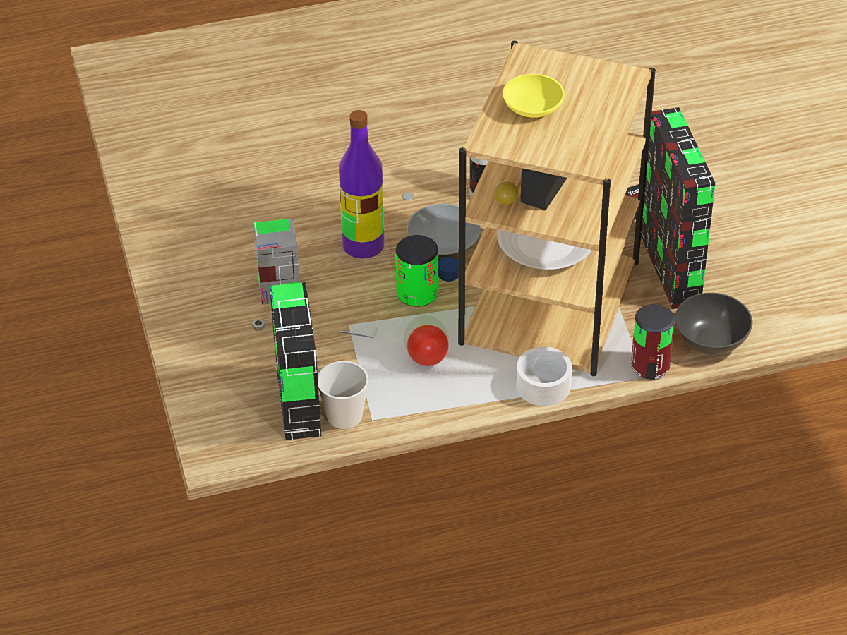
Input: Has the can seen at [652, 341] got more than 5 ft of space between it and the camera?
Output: yes
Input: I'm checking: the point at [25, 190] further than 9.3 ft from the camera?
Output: yes
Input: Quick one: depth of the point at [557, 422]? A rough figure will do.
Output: 16 ft
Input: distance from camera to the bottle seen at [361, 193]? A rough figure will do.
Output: 12 ft
